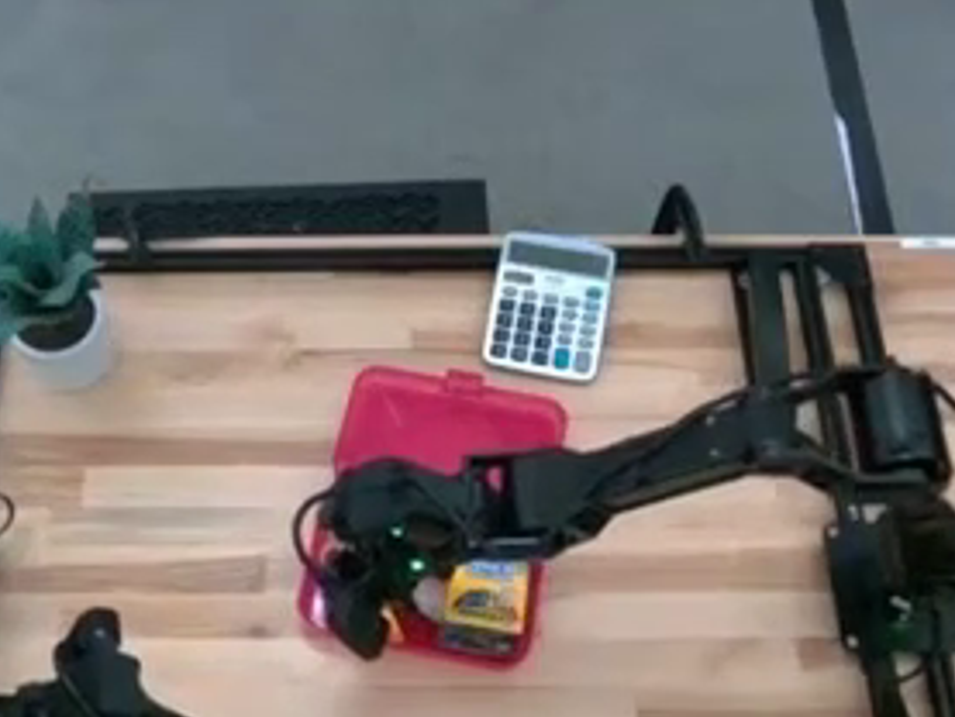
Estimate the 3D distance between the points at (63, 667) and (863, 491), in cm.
52.5
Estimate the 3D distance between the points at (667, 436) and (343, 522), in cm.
26.3
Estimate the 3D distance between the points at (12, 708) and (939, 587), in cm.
72.1
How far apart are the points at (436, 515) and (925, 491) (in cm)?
32.9
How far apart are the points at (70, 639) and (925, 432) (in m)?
0.56
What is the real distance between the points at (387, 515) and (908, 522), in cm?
38.6
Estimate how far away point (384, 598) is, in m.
0.92
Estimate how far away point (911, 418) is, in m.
0.69
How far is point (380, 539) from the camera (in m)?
0.89
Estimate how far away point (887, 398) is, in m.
0.70
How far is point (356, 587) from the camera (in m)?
0.88
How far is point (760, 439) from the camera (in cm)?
70.0
